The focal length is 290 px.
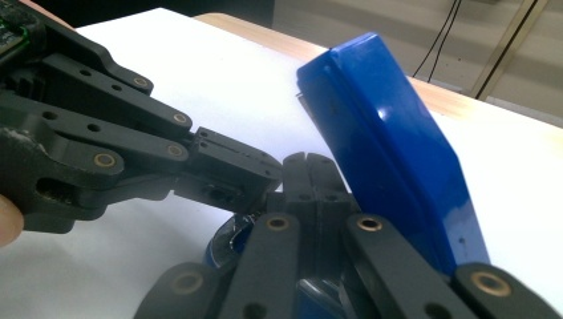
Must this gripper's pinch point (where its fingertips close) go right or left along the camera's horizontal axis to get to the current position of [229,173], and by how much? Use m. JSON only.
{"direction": "left", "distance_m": 0.029}

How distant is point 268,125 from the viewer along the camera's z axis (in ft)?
0.724

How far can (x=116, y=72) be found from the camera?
4.30 inches

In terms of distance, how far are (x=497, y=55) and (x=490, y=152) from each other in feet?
3.816

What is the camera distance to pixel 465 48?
112.3 centimetres

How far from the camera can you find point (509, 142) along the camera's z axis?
0.223 meters

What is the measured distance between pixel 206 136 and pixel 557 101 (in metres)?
1.431

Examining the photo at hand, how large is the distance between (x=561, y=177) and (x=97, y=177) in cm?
26.9

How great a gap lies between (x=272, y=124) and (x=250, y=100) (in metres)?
0.038

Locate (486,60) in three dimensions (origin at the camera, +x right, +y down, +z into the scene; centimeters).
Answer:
(79.7, -38.2, 111.0)

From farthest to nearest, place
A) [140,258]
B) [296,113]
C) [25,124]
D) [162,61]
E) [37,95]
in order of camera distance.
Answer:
[162,61] > [296,113] > [140,258] > [37,95] > [25,124]

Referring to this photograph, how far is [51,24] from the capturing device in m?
0.099

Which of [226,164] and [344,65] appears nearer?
[344,65]

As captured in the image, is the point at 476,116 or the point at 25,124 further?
the point at 476,116

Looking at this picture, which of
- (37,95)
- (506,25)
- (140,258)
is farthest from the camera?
(506,25)

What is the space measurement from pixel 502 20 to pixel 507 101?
314 mm

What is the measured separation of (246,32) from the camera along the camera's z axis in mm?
413

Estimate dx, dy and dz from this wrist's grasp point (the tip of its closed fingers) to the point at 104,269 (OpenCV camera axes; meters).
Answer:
(-0.091, 0.045, 0.021)

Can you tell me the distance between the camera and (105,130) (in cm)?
8.5

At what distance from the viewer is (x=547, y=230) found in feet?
0.536

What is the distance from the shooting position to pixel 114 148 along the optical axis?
84mm

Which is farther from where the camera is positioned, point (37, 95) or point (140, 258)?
point (140, 258)

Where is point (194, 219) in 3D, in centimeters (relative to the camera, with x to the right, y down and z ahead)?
(-4.7, 3.3, 15.5)

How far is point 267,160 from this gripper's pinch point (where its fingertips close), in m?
0.020

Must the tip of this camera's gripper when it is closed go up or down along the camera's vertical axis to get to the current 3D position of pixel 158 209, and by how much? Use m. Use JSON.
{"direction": "down", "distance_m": 0.021}

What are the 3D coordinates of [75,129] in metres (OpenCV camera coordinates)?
(-0.056, -0.008, 0.078)

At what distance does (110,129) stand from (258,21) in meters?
1.133
